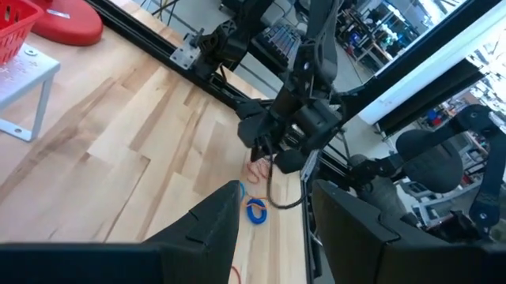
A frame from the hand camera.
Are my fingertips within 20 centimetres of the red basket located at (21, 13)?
No.
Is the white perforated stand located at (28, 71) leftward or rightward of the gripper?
left
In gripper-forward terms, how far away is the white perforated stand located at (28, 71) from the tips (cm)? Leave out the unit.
16.5
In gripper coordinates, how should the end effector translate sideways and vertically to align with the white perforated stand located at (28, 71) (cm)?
23.7 left; 3.8 up
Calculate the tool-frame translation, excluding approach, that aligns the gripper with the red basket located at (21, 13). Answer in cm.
22.1 left; 8.9 up
